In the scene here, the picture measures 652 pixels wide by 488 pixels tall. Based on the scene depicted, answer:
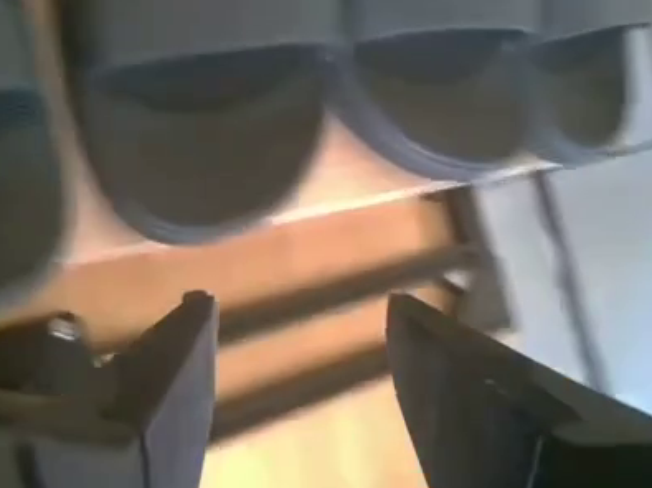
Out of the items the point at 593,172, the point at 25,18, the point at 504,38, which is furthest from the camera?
the point at 593,172

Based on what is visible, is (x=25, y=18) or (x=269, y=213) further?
(x=269, y=213)

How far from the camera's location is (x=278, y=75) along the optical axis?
0.184m

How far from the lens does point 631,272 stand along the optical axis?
6.861 feet

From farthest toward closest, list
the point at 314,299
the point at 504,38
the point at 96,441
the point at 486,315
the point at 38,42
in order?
1. the point at 486,315
2. the point at 314,299
3. the point at 504,38
4. the point at 38,42
5. the point at 96,441

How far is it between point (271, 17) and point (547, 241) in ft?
6.085

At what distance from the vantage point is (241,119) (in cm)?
17.9

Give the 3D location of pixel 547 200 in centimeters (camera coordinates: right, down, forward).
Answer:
(71.8, -14.5, 189.3)

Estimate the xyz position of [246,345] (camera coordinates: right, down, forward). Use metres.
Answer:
(-0.052, 0.066, 0.345)

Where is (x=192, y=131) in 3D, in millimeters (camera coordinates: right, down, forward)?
(-43, -37, 169)

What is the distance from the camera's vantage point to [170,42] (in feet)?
0.475

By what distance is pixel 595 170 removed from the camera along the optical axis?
2.056 meters

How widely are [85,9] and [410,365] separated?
0.427 feet

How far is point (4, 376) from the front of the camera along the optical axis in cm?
24.8

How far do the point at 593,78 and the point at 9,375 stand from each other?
315 millimetres

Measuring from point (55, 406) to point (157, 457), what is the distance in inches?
0.68

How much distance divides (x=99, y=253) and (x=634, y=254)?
2.275 metres

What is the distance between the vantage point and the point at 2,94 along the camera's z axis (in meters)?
0.128

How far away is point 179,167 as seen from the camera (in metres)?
0.164

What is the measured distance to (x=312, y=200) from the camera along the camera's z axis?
0.682ft

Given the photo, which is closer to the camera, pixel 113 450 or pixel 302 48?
pixel 113 450

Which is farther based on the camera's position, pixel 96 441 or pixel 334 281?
pixel 334 281

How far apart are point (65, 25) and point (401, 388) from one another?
0.144 meters
